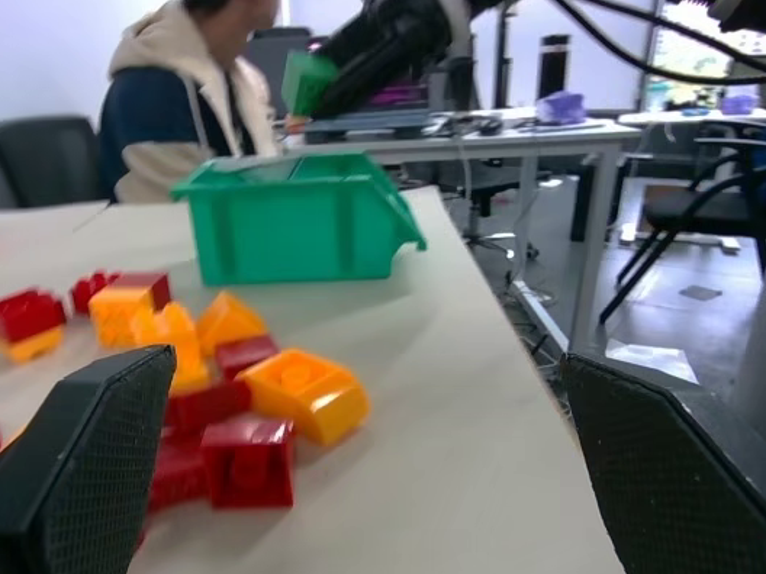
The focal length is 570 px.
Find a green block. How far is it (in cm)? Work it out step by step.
Location: (309, 76)
Edges: (302, 115), (314, 55)
Span in pixels = √((314 − 302)² + (115 − 55)²) = 61 px
Physical span ≈ 4.2 cm
Distance = focal length × physical span / span in pixels = 570 × 4.2 / 61 = 39.2 cm
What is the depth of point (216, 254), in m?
0.450
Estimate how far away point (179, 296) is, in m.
0.450
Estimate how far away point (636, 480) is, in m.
0.080
